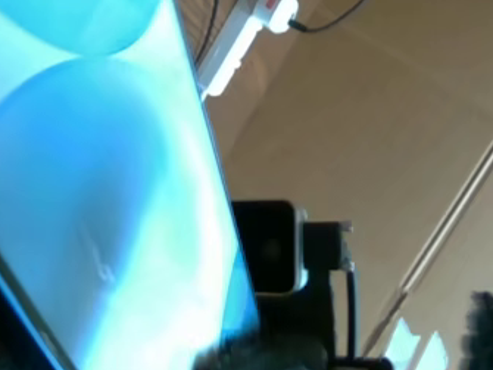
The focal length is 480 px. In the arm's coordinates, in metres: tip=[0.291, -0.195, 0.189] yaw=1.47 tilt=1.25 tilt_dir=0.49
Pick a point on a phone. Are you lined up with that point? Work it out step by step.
Phone: at (5, 75)
Going straight down, the gripper lands at: (148, 237)
Error right in the image ≈ 0.012 m (measured parallel to the ground, though from here the point appears left of the landing spot)
Error up in the image ≈ 0.038 m
Image right, in the arm's axes = (cos(yaw), sin(yaw)) = (cos(1.47), sin(1.47)) = (0.101, 0.995)
Image up, in the arm's axes = (-sin(yaw), cos(yaw)) = (-0.995, 0.101)
Move = error right × image right + error up × image up = 0.012 × (0.101, 0.995) + 0.038 × (-0.995, 0.101) = (-0.037, 0.016) m
New position = tip + move = (0.291, -0.195) + (-0.037, 0.016) = (0.254, -0.179) m
Length of the move = √((-0.037)² + 0.016²) = 0.040 m
Lined up (within 0.02 m)? 0.040 ≥ 0.02, so no
